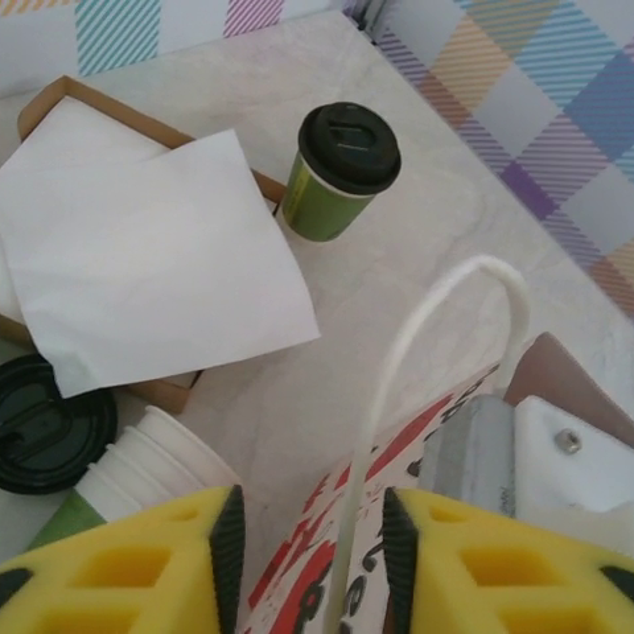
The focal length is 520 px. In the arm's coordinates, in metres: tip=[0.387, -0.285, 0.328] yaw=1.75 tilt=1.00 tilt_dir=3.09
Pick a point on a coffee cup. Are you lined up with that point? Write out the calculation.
Coffee cup: at (342, 172)
Where the gripper would land if lowered vertically: (161, 580)
Gap right in the image ≈ 0.090 m
Gap up in the image ≈ 0.279 m
Image right, in the arm's axes = (cos(yaw), sin(yaw)) = (cos(1.75), sin(1.75)) = (-0.178, 0.984)
Image up, in the arm's axes = (-sin(yaw), cos(yaw)) = (-0.984, -0.178)
Move = gap right × image right + gap up × image up = 0.090 × (-0.178, 0.984) + 0.279 × (-0.984, -0.178) = (-0.291, 0.039) m
Target = tip + move = (0.387, -0.285) + (-0.291, 0.039) = (0.096, -0.246) m
Length of the move = √((-0.291)² + 0.039²) = 0.294 m
Lined up (within 0.02 m)? 0.294 ≥ 0.02, so no
